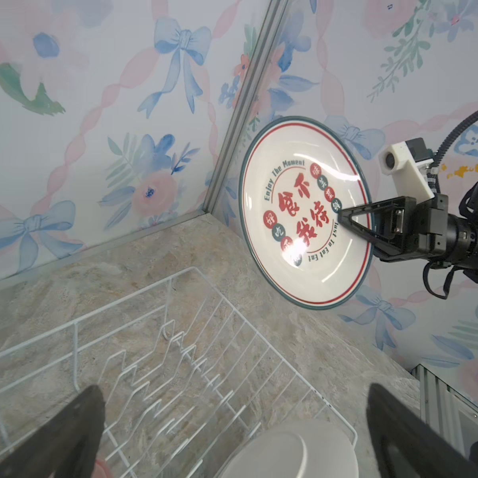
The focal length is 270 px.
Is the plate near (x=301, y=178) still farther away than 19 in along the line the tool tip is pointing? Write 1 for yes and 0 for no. 0
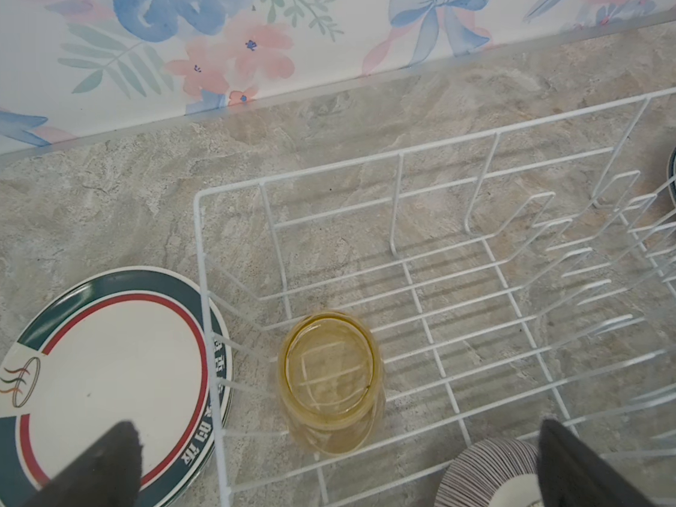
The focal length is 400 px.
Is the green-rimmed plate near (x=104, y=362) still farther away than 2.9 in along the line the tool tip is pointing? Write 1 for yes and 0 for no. 1
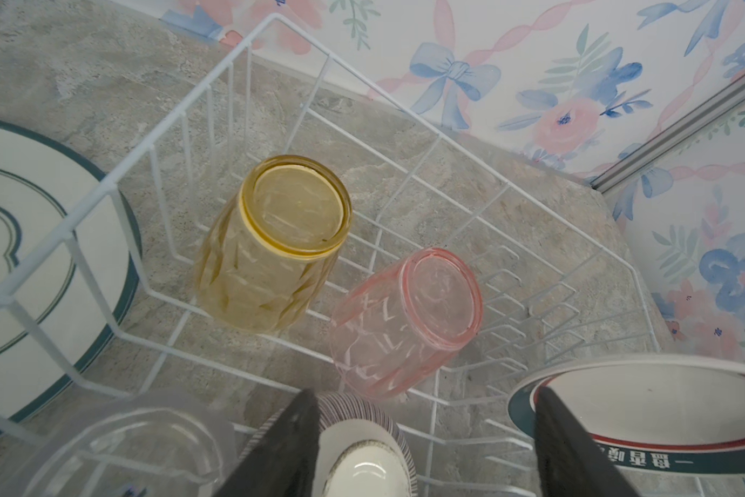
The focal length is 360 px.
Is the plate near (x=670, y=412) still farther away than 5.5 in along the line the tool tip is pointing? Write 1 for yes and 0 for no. 0
